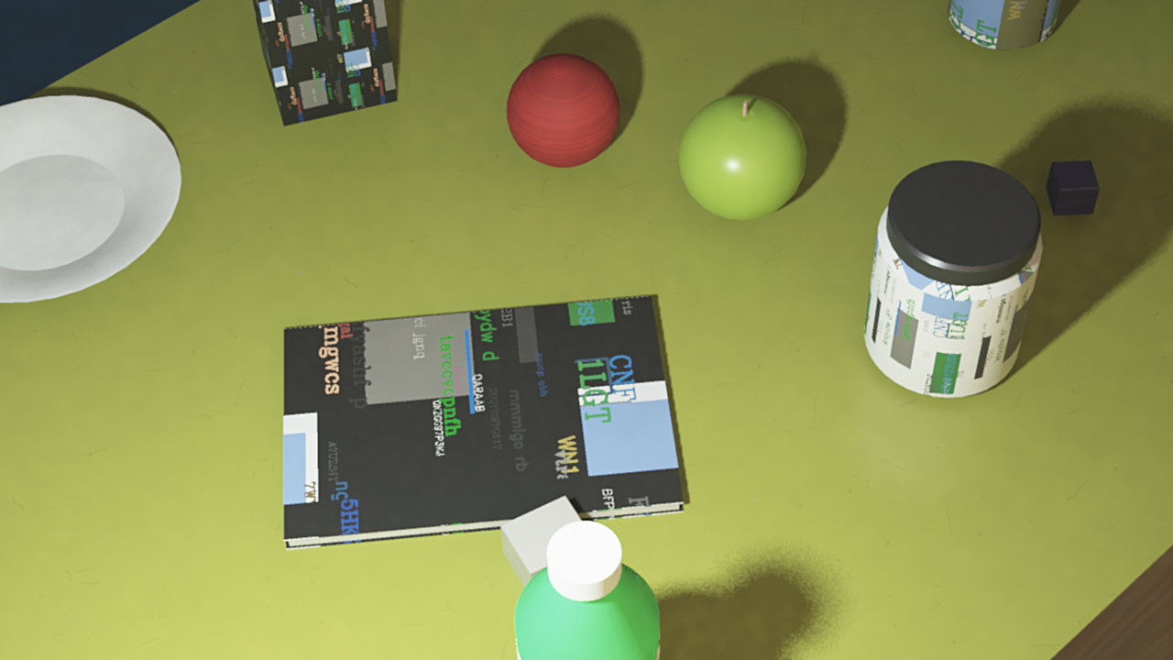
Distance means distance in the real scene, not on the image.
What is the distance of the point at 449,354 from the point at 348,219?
0.416ft

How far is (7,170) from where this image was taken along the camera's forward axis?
1161 millimetres

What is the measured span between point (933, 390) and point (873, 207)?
144 millimetres

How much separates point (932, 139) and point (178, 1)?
1.513 m

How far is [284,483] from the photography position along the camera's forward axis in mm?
1006

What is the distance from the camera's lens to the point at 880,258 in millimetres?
1000

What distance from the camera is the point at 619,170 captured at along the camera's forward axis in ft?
3.788

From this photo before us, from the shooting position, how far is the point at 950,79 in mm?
1197

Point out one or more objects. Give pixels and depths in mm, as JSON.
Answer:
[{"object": "jar", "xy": [952, 278], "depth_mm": 967}, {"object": "book", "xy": [475, 422], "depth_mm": 1029}]

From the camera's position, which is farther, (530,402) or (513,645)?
(530,402)

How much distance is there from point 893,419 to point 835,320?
7.3 centimetres

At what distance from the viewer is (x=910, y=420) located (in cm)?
103.4

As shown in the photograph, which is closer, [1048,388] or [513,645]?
[513,645]

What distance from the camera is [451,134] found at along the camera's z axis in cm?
117.7

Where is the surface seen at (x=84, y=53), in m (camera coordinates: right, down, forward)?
(-0.620, -0.341, 2.401)

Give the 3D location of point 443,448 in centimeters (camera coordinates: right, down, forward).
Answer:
(-7.5, 6.2, 101.8)

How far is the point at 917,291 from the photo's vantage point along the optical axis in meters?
0.981

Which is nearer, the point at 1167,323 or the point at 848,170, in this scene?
the point at 1167,323
